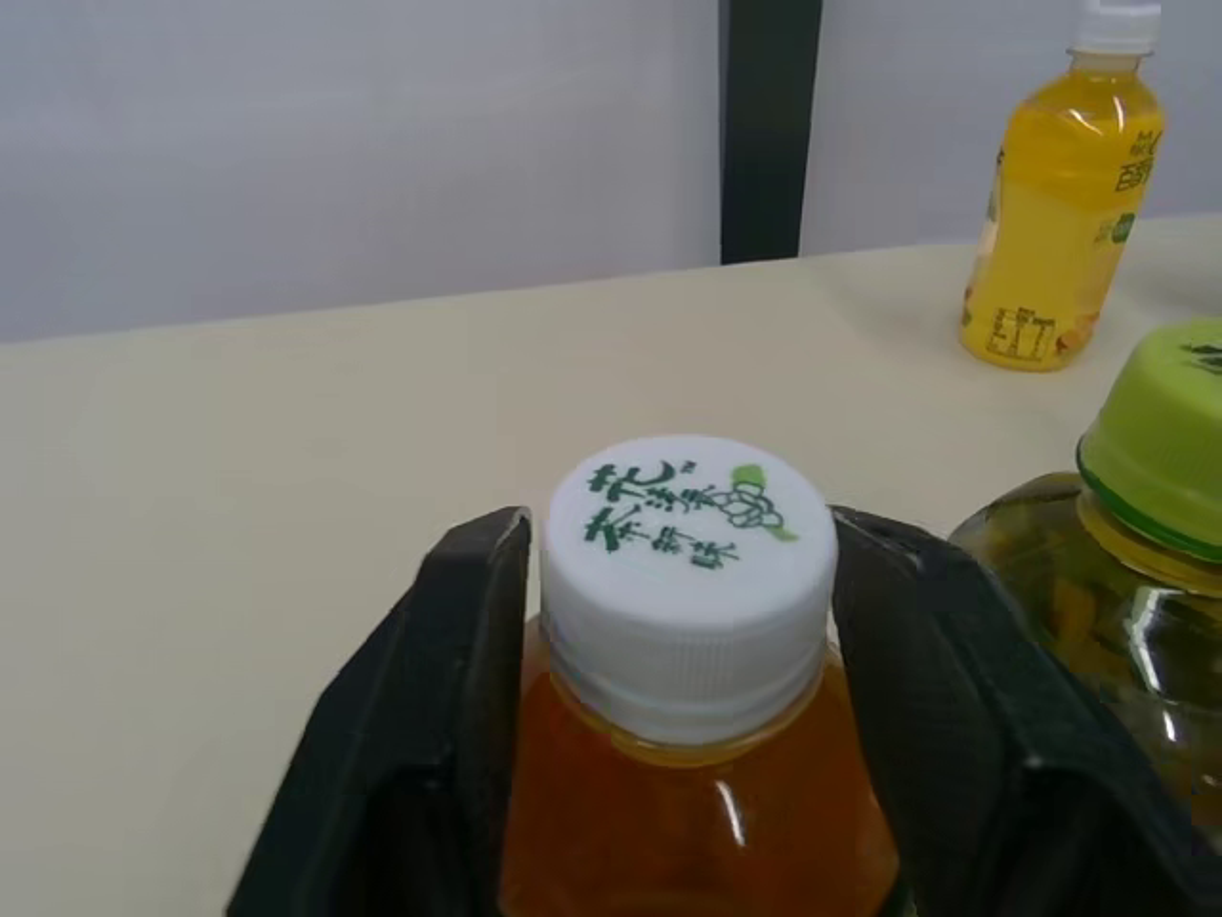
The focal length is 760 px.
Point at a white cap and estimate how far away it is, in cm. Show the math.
Pixel: (690, 545)
Opposite edges: (543, 590), (831, 590)
Apparent size = 831 - 543 = 288 px
True size ≈ 3.0 cm
Depth = focal length · true size / apparent size = 760 · 3.0 / 288 = 7.9 cm
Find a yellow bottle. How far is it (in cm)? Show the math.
Pixel: (1079, 148)
Opposite edges: (999, 160), (1139, 204)
Apparent size = √((1139 - 999)² + (204 - 160)²) = 147 px
True size ≈ 6.2 cm
Depth = focal length · true size / apparent size = 760 · 6.2 / 147 = 32.1 cm
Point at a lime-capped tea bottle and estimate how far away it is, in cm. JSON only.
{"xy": [1104, 549], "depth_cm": 9.6}
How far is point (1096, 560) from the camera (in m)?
0.10
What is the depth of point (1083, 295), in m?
0.35
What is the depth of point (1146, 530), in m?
0.09
